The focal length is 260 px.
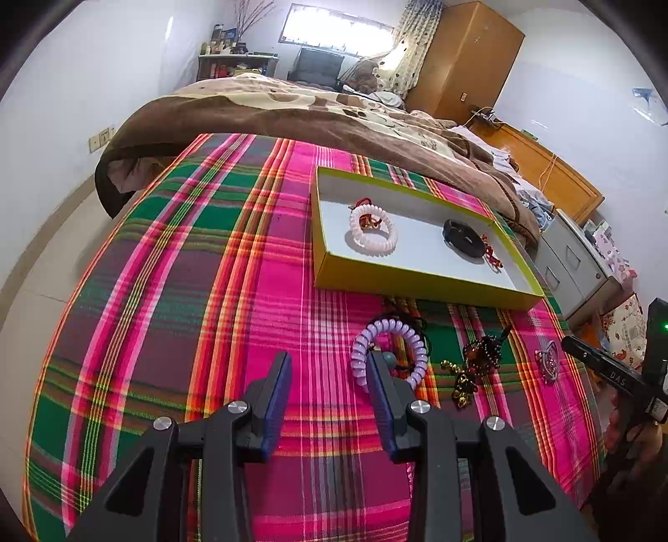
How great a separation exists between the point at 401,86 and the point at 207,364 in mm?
3084

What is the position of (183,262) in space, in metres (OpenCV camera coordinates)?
(-0.110, -0.022, 0.168)

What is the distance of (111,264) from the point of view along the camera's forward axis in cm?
14.4

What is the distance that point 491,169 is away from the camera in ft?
3.548

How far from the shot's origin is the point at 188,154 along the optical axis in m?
0.277

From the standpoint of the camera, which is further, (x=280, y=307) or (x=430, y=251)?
(x=430, y=251)

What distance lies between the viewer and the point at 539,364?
8.16 inches

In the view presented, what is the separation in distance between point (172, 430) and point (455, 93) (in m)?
2.573

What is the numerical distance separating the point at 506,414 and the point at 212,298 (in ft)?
0.804

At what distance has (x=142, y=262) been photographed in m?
0.156

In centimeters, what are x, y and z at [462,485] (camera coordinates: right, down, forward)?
(8.7, 12.7, 11.6)

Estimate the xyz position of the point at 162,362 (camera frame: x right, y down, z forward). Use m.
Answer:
(-0.098, 0.041, 0.121)

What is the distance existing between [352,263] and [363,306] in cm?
3.9

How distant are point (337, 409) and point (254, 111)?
31.24 inches

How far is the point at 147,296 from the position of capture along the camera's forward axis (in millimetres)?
142

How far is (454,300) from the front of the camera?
0.217m

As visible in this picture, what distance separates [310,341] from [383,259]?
0.109 metres

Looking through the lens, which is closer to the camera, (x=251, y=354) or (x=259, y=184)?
(x=251, y=354)

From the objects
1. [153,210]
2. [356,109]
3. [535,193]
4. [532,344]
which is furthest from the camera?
[535,193]

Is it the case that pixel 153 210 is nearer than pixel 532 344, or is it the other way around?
pixel 153 210

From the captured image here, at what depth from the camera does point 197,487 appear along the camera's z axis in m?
0.086

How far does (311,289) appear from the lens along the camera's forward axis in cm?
18.8

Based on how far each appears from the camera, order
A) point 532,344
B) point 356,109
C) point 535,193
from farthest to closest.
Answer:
point 535,193 → point 356,109 → point 532,344
